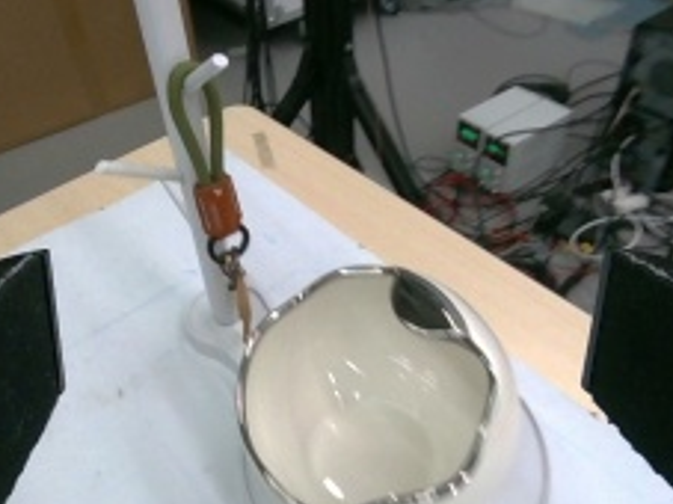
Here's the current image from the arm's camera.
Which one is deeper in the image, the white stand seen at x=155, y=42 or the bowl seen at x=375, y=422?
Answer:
the bowl
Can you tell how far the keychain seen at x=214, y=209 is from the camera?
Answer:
345mm
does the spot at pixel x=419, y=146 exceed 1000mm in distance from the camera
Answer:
yes
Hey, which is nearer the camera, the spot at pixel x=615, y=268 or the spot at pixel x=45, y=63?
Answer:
the spot at pixel x=615, y=268
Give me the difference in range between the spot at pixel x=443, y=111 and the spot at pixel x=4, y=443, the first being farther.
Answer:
1836mm
